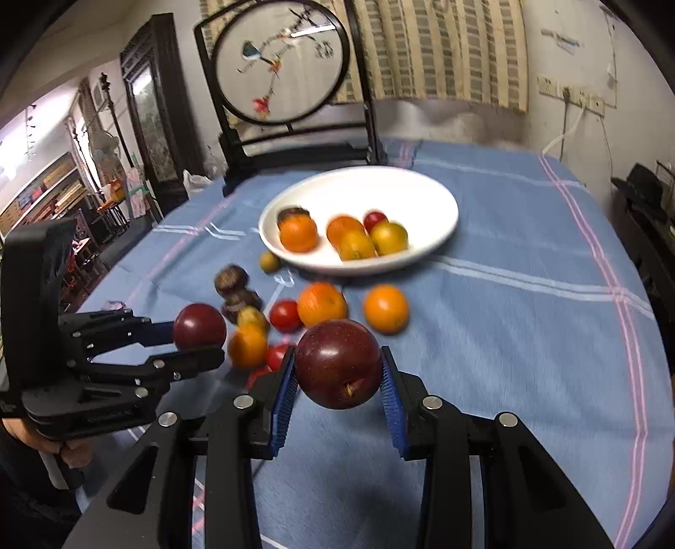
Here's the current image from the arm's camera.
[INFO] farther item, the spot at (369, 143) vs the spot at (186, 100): The spot at (186, 100).
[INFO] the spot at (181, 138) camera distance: 1186mm.
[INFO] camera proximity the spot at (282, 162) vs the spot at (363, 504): The spot at (363, 504).
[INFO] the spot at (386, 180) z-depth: 386mm.
